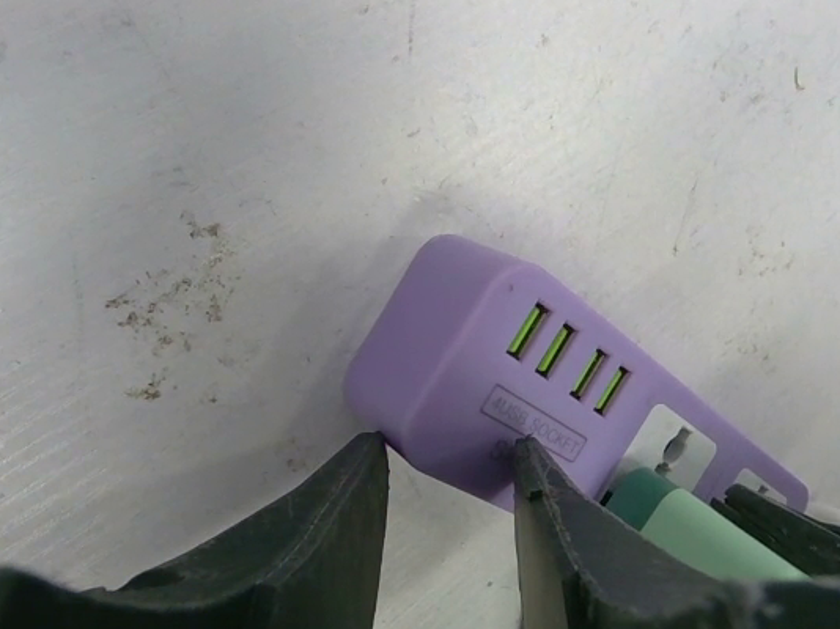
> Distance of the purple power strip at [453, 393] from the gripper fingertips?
17 mm
